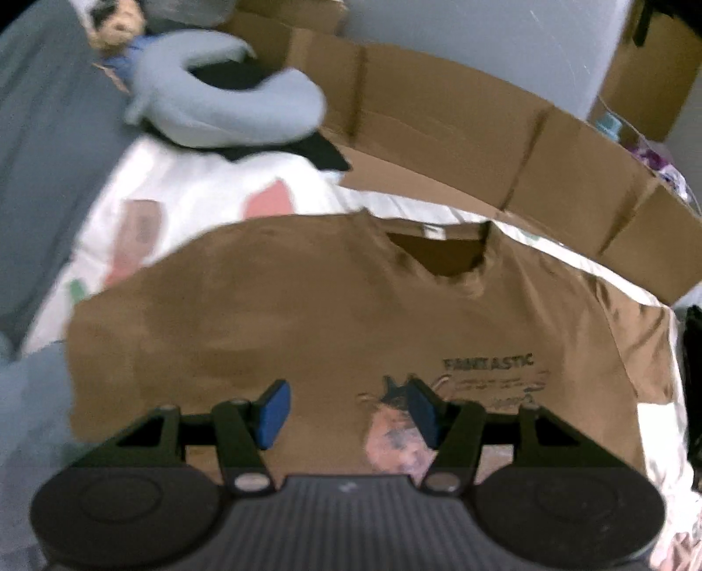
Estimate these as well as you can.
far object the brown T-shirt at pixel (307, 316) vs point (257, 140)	Point (257, 140)
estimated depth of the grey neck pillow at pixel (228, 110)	33cm
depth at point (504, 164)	46cm
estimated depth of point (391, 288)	35cm
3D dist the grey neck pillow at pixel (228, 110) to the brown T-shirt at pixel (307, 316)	27cm
